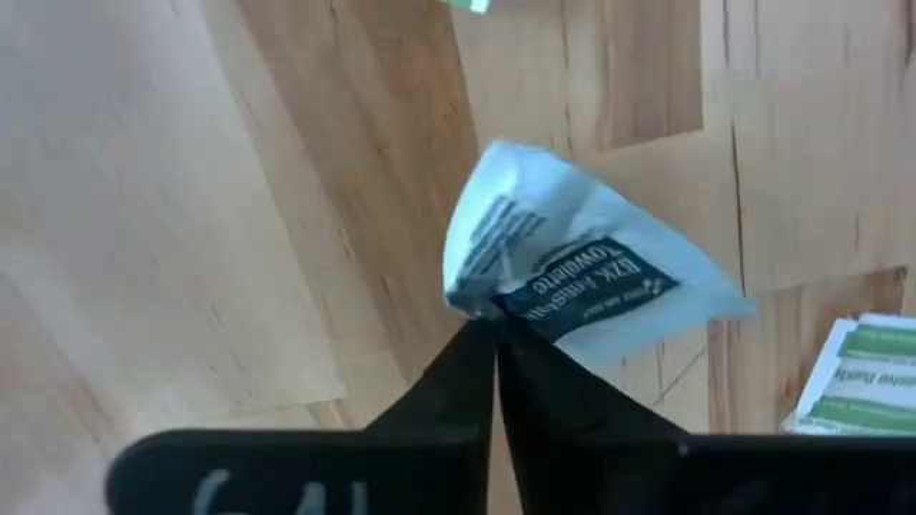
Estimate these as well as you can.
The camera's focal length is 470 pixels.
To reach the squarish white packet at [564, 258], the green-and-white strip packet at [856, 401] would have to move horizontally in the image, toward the left.
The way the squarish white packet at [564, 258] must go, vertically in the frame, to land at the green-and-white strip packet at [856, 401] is down.
